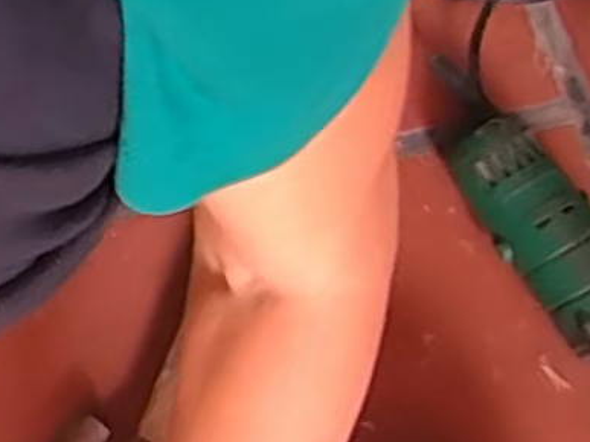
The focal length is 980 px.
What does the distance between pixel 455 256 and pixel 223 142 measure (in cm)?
43.4

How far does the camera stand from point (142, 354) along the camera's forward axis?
54.7 centimetres

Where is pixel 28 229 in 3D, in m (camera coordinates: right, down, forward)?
(-0.052, 0.001, 0.186)

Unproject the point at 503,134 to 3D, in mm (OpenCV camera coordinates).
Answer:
(117, -49, 616)

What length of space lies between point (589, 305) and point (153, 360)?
0.817 ft

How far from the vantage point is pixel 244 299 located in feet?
1.087

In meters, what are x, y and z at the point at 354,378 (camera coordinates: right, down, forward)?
(0.019, 0.053, 0.337)

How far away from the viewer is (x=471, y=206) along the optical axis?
0.628 metres

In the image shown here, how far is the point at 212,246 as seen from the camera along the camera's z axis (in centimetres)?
34.0

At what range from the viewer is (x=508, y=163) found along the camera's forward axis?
620 millimetres

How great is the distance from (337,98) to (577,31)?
0.507m

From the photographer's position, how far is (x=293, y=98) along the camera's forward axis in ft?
0.722

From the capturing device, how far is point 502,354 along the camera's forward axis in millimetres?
604

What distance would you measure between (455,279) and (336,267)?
1.039 ft

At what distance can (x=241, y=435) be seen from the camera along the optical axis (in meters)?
0.323

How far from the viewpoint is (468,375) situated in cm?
59.0

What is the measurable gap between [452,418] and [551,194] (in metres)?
0.141
